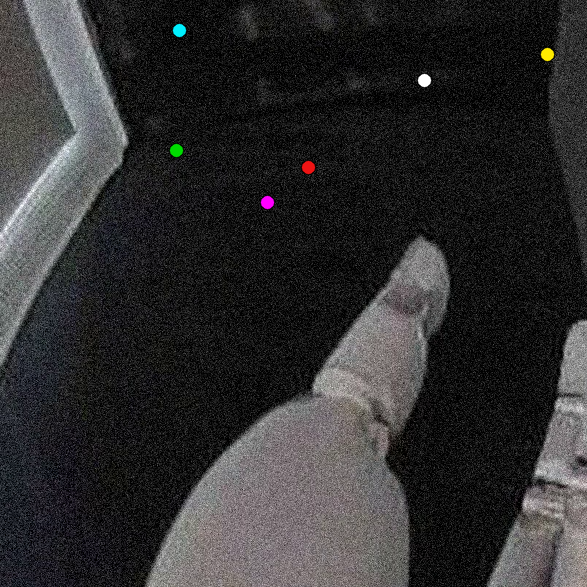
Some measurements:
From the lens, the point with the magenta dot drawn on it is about 128 cm away.
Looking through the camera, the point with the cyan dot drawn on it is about 150 cm away.
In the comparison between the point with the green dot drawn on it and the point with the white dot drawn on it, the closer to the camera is the point with the white dot drawn on it.
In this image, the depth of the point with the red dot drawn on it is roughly 132 cm.
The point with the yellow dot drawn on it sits 105 cm from the camera.
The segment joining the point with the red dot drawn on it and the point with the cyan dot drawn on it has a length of 72 cm.
